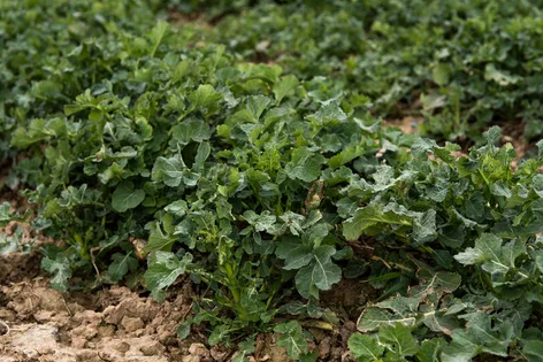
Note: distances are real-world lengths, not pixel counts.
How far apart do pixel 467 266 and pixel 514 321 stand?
41cm

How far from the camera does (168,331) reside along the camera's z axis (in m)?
3.24

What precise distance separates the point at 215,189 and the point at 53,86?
157 centimetres

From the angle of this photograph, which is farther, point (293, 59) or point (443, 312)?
point (293, 59)

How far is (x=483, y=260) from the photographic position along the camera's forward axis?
8.84ft

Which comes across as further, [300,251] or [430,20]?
[430,20]

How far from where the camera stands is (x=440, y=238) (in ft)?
9.93

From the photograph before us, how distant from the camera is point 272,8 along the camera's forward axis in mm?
6505

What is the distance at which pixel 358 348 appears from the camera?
107 inches

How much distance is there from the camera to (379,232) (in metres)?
3.15

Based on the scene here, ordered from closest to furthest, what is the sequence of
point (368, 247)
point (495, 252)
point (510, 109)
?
1. point (495, 252)
2. point (368, 247)
3. point (510, 109)

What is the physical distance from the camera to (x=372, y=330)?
9.46 ft

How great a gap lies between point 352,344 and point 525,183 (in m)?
0.92

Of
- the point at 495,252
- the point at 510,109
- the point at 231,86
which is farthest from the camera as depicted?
the point at 510,109

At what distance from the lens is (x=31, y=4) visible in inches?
237

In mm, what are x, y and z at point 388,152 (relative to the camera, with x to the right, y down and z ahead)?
(542, -134, 3710)

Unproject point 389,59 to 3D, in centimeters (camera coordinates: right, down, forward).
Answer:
(79, -81, 534)

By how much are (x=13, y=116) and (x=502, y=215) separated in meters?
2.88

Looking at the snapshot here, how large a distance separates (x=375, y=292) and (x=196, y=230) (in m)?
0.76

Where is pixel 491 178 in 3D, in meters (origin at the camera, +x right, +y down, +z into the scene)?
(0.83, -0.01, 3.01)

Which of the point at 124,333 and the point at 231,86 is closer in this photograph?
the point at 124,333

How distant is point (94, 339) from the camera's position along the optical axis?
10.7 ft

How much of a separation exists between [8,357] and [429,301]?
158cm
